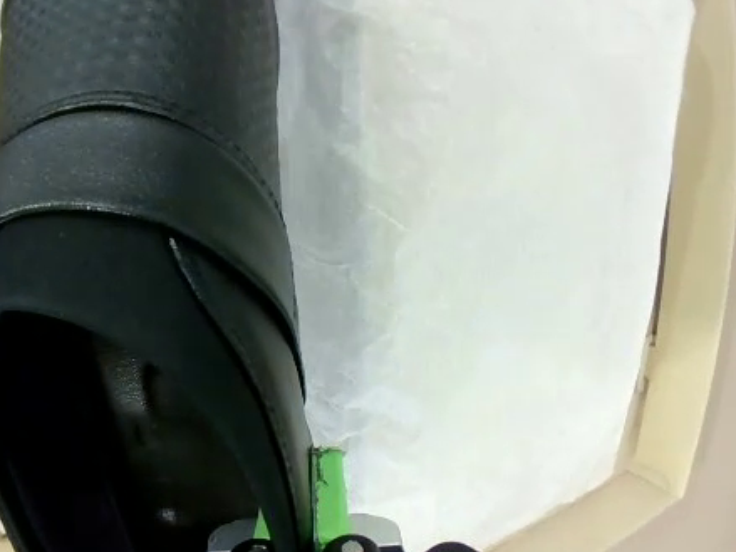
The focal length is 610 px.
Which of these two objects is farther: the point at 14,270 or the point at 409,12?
the point at 409,12

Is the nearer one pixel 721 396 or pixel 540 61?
pixel 540 61

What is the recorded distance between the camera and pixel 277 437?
0.091m

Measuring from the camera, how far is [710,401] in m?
0.365

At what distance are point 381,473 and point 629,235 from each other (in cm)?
13.9

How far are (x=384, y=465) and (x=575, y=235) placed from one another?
0.112m

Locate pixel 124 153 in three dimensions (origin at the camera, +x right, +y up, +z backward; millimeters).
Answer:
(-38, 19, -89)

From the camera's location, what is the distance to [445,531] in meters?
0.234

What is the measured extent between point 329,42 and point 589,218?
0.396 ft

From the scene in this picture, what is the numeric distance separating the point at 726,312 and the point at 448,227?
0.259 metres

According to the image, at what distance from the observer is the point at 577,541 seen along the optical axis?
0.273m

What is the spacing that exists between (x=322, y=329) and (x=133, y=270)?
0.377ft

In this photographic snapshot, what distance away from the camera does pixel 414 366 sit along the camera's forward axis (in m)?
0.208

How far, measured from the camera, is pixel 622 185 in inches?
9.11

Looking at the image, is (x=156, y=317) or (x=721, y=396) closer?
(x=156, y=317)

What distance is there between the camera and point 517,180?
0.679ft

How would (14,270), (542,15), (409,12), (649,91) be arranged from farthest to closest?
(649,91)
(542,15)
(409,12)
(14,270)

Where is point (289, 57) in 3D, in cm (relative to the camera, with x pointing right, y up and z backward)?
(-2.3, 6.5, -17.4)

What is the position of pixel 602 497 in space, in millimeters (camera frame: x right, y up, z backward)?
(128, -117, -298)

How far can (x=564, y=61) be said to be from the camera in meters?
0.204

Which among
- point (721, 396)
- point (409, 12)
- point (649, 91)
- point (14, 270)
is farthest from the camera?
point (721, 396)

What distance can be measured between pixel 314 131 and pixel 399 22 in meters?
0.042

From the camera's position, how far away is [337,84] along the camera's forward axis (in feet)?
0.578
